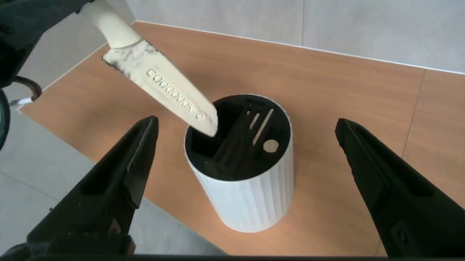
(1) Work out how long the blade located at column 138, row 59 is. (in inches) Just the number.
Solution: 5.2
(2) Teleop here, how wide is the blade located at column 138, row 59 so I can set the jaws, in inches? Just the number.
Solution: 1.5
(3) Compute the depth of the blade located at column 138, row 59 in camera coordinates. (in inches) Just the number.
Solution: 8.7
